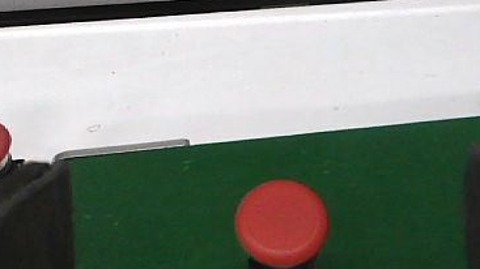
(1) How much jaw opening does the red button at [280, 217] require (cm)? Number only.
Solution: 3.8
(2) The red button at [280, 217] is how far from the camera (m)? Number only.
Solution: 0.270
